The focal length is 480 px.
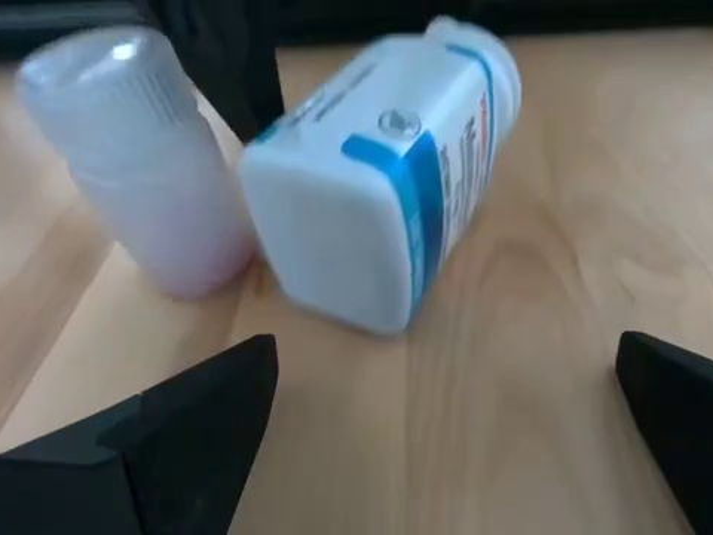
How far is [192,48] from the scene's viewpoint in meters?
0.110

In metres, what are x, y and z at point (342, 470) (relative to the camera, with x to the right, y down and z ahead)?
(-0.003, 0.040, 0.096)

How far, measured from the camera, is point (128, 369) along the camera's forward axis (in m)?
0.120

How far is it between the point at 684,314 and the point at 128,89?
13.1cm

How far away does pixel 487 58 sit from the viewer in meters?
0.116

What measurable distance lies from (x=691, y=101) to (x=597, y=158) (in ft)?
0.174

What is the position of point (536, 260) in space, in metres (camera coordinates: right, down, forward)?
(0.048, -0.002, 0.125)

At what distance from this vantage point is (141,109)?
101 millimetres

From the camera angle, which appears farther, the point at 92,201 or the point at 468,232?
the point at 468,232

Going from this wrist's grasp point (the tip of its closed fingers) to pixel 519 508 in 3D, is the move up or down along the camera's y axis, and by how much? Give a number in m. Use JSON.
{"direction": "down", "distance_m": 0.026}

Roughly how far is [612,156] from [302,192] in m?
0.111

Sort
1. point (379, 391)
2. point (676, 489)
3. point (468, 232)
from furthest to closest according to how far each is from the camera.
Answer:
point (468, 232) → point (379, 391) → point (676, 489)

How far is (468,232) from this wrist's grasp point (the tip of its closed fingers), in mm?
41

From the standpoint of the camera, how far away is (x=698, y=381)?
76 millimetres

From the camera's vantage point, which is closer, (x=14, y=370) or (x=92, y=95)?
(x=92, y=95)

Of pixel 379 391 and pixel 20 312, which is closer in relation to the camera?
pixel 379 391

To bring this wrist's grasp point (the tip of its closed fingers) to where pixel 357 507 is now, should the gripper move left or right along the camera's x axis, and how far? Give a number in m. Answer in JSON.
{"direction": "left", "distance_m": 0.020}

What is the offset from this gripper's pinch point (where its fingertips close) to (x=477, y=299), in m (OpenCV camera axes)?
(0.010, -0.011, 0.011)

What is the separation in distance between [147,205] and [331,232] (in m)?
0.045

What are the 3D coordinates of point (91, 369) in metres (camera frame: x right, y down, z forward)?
(-0.064, 0.025, 0.121)

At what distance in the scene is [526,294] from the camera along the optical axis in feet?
0.387

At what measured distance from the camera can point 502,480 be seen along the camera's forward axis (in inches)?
3.54

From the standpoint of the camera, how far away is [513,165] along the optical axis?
152 mm

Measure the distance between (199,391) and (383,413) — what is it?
0.041m

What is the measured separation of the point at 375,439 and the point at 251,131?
0.254 ft

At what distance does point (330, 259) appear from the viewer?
10.5 cm

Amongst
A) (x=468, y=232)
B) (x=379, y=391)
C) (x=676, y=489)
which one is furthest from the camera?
(x=468, y=232)
